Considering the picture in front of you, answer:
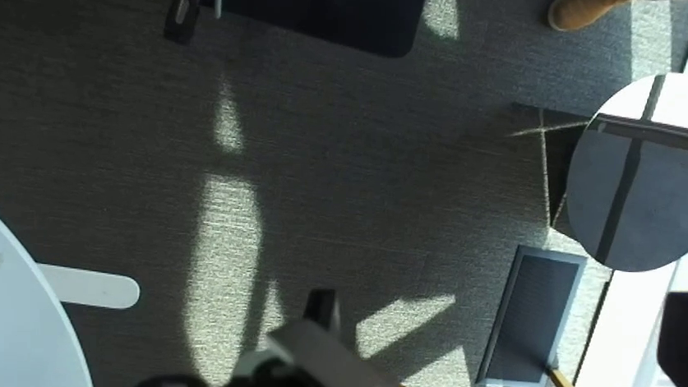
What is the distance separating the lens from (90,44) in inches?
53.93

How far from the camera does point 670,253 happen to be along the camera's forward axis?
5.445 feet

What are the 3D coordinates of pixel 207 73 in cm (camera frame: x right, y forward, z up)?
(-31.1, 143.2, 27.4)

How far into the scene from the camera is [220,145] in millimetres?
1486

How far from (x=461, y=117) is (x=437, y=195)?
0.732 ft

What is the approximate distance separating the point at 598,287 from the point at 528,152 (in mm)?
650

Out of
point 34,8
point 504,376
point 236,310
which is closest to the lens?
point 34,8

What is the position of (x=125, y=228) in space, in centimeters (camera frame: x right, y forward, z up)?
(-52.3, 149.0, -8.7)

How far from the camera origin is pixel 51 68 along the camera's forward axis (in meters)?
1.37

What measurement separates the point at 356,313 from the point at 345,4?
123.4cm

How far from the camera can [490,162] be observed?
1713 mm

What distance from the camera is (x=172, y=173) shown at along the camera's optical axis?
148.0 cm

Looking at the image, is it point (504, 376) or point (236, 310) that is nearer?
point (236, 310)

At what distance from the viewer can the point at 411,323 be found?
69.35 inches

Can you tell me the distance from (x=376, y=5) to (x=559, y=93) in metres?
1.26

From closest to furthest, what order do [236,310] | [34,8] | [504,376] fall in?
1. [34,8]
2. [236,310]
3. [504,376]

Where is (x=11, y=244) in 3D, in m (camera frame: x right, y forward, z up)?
(-0.353, 0.668, -0.056)

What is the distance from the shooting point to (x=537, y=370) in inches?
76.98

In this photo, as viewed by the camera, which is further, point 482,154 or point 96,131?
point 482,154

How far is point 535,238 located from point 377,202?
0.56m

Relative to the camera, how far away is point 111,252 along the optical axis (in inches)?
59.00

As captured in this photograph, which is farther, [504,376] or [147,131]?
[504,376]

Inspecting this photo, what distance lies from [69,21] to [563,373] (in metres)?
1.87
